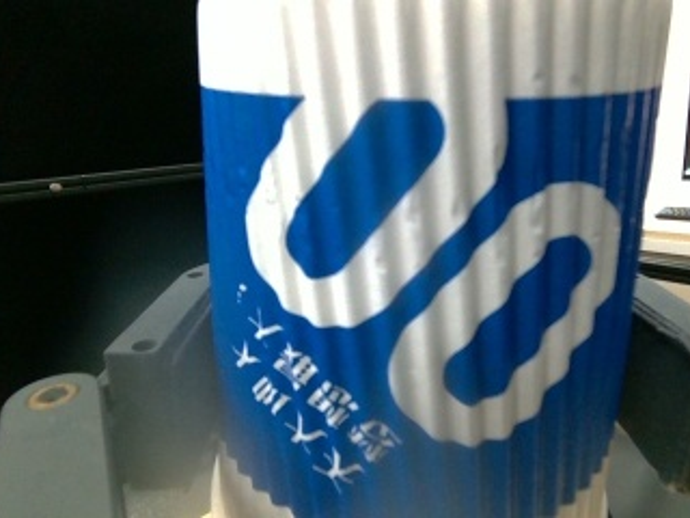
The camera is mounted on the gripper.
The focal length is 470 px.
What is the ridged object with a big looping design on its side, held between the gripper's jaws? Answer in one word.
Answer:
Cup
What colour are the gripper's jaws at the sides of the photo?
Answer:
The gripper's jaws are grey.
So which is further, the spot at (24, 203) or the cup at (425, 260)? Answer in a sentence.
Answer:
The spot at (24, 203) sits farther back.
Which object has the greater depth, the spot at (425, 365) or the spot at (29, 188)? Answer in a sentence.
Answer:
The spot at (29, 188) is the more distant one.
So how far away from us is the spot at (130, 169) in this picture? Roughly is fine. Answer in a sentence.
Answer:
The camera is 46 inches from the spot at (130, 169).
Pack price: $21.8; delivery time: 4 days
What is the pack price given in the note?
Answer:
The pack price is $21.8.
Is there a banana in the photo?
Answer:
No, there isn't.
